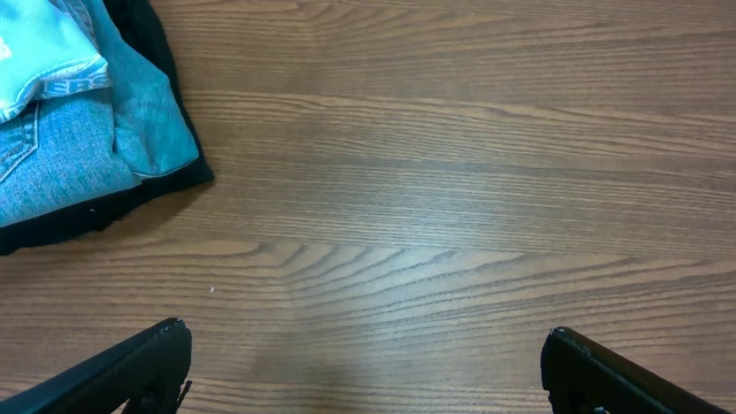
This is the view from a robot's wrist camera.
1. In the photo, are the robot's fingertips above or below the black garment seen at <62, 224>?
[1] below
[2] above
[1]
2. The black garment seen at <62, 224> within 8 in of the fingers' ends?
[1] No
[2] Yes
[1]
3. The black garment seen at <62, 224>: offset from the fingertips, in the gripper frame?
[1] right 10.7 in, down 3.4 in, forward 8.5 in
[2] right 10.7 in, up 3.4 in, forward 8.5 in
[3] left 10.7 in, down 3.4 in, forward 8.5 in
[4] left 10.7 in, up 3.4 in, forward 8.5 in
[3]
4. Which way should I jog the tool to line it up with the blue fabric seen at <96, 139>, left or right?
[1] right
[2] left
[2]
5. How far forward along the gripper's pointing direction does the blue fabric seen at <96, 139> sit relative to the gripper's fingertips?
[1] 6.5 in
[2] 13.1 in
[1]
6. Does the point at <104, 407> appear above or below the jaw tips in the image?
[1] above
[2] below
[2]
